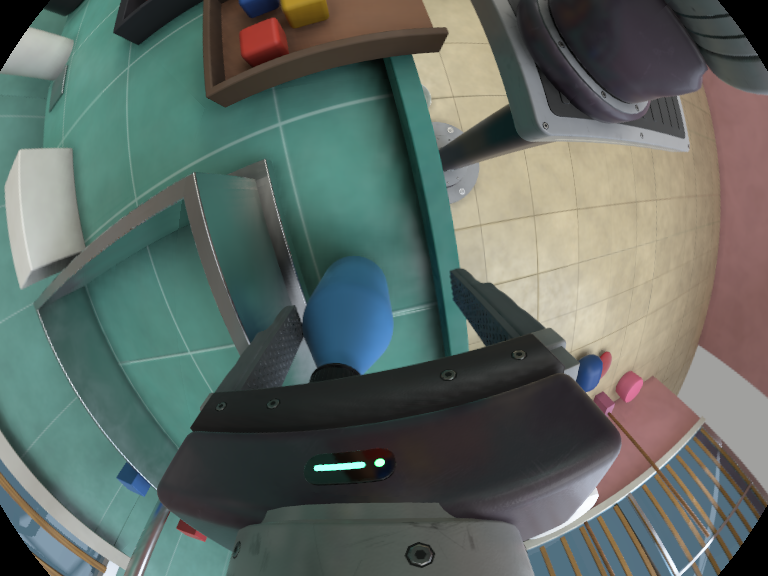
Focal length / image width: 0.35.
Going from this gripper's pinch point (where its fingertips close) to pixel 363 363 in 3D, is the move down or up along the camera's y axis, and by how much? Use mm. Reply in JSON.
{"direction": "down", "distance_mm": 30}

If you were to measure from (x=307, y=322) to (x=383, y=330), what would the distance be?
0.049m

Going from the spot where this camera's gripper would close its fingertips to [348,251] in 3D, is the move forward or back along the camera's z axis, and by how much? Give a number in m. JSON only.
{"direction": "forward", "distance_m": 0.074}

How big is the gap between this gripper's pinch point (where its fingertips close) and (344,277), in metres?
0.028

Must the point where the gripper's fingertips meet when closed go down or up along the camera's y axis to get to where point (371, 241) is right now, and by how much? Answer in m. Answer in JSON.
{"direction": "up", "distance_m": 0.056}

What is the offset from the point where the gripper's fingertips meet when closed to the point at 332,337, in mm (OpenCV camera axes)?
(-21, 16, -45)

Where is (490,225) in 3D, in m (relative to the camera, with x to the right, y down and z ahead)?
(0.485, -0.285, 1.122)

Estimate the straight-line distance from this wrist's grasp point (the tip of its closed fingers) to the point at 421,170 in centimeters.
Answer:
11.6

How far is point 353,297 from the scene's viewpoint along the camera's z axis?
0.539 feet

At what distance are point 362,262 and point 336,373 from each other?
0.448 feet

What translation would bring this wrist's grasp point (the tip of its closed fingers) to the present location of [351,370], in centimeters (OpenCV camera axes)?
(-0.9, 2.8, -6.5)

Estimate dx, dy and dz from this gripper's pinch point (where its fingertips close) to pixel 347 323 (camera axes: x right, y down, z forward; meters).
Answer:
(-0.014, 0.009, -0.037)

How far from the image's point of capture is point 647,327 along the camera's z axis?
4.613ft

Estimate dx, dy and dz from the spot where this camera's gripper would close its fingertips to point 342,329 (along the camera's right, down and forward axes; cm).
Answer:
(-1.6, 1.2, -4.1)

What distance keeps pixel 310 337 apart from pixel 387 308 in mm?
55

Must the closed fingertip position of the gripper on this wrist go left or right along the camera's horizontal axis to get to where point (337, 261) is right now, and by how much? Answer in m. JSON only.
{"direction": "left", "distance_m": 0.037}

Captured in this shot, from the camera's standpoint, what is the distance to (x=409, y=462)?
0.141ft

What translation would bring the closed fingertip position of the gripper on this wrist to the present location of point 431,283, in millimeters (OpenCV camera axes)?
(56, -15, 88)

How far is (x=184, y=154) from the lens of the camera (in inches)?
8.34

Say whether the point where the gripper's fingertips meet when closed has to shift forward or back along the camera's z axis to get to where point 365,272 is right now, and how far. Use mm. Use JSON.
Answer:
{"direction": "forward", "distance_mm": 23}
